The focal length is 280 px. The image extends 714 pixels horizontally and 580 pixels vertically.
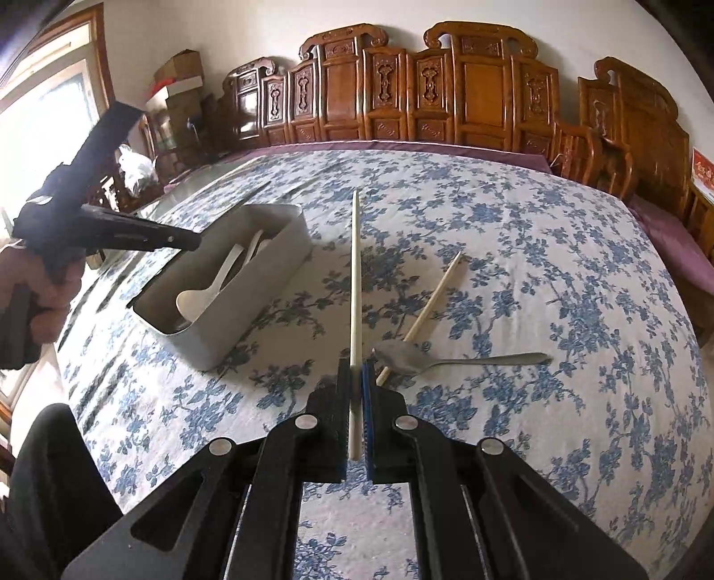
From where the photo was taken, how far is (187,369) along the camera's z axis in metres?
0.222

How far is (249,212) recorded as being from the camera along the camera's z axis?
340 millimetres

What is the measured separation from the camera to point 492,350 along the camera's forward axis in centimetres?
19.9

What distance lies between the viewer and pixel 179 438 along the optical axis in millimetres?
172

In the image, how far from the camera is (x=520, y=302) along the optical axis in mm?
228

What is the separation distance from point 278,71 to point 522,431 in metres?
1.871

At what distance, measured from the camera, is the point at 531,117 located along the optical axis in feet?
2.577

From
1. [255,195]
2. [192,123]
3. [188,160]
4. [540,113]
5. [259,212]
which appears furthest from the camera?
[188,160]

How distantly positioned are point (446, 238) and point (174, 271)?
1.063 ft

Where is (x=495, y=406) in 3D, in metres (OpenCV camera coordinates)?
(0.099, 0.075, 0.166)

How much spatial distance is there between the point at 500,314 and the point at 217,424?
0.257m

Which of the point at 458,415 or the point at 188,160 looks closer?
the point at 458,415

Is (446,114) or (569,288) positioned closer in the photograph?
(569,288)

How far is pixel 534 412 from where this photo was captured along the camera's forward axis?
0.511 feet

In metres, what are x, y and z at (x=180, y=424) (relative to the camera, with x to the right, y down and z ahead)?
(-0.148, 0.105, 0.181)

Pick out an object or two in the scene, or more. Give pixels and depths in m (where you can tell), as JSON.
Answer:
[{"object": "blue-flowered tablecloth", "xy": [535, 268], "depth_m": 0.258}, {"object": "metal spoon", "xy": [428, 359], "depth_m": 0.203}, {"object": "cream chopstick", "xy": [355, 268]}]

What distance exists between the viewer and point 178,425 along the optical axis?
0.180 meters

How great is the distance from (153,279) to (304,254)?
7.11 inches
